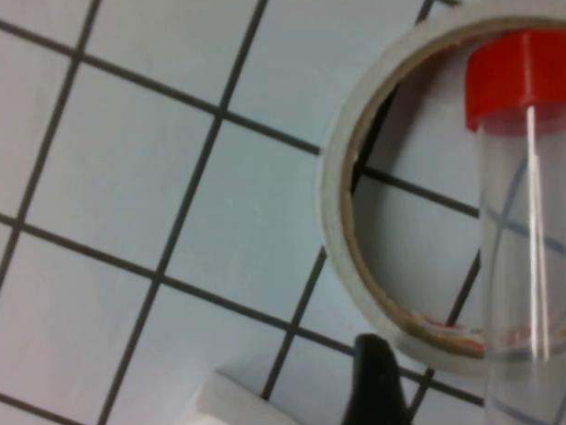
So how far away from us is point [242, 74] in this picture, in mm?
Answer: 216
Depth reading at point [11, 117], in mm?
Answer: 215
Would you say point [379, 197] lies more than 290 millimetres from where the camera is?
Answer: no
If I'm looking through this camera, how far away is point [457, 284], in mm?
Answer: 226
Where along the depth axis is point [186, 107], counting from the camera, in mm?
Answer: 216
